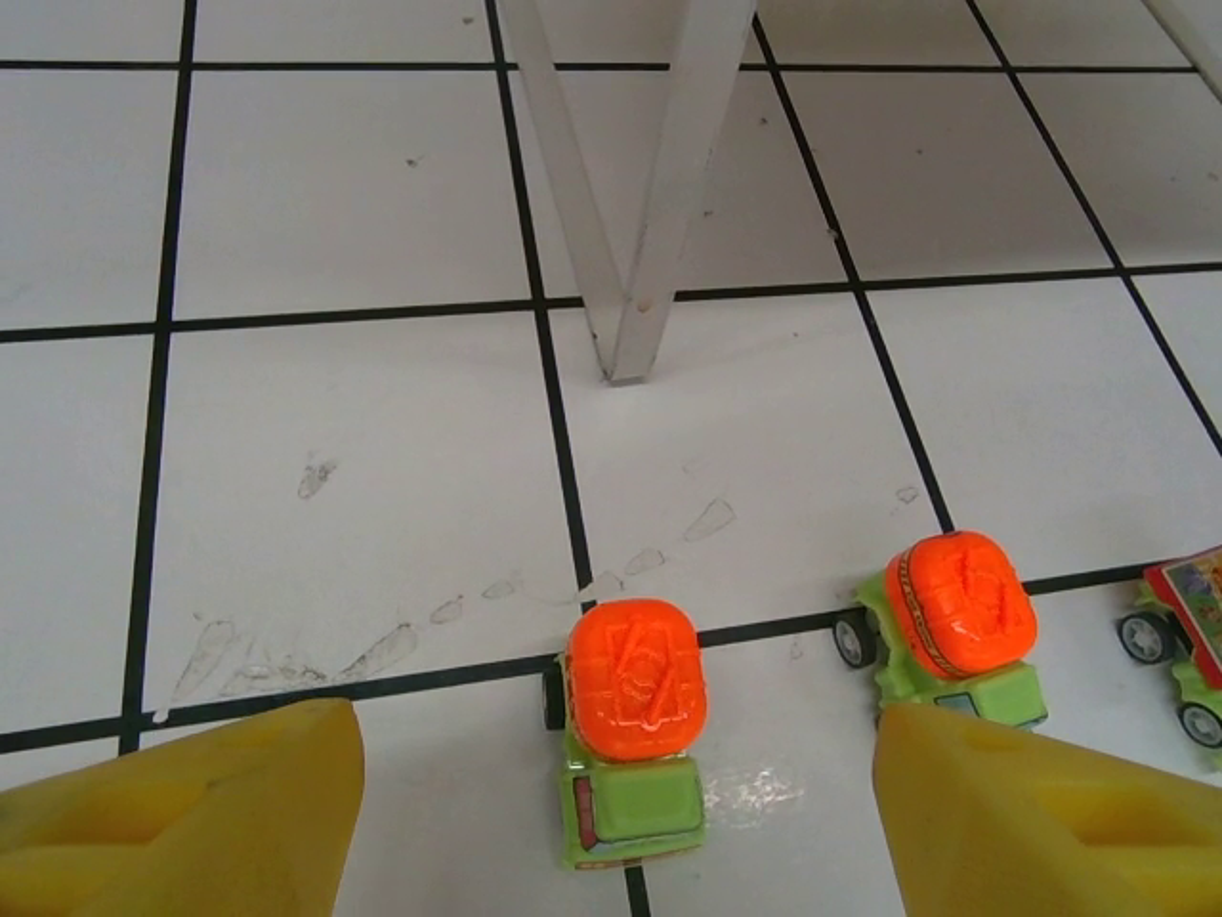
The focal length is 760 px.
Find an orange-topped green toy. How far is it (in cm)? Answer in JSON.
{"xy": [625, 686], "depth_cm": 13.9}
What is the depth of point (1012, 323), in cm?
23.8
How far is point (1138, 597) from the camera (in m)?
0.199
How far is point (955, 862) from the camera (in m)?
0.074
